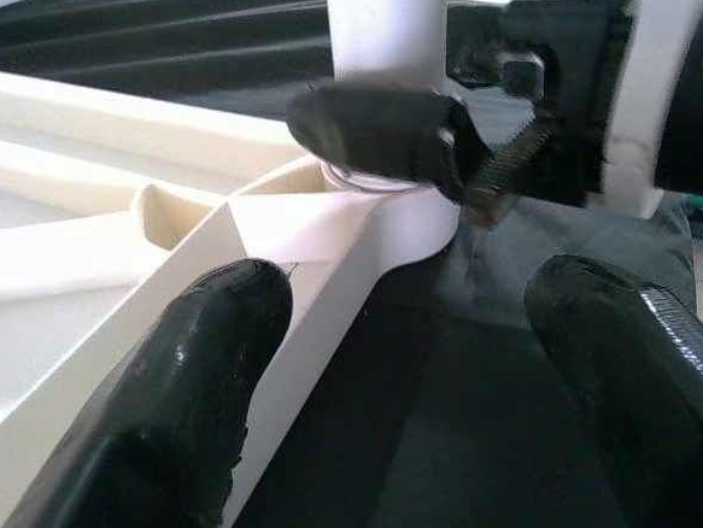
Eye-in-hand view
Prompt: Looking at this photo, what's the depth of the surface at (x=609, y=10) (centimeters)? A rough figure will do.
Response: The surface at (x=609, y=10) sits about 10 cm away.

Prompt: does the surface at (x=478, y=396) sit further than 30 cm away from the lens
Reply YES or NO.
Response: NO

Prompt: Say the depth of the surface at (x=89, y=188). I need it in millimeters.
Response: About 215 mm from the camera.

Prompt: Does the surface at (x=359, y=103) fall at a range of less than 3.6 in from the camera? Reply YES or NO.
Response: NO

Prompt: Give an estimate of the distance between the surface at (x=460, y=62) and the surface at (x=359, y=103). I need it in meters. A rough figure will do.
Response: That's roughly 0.05 m.

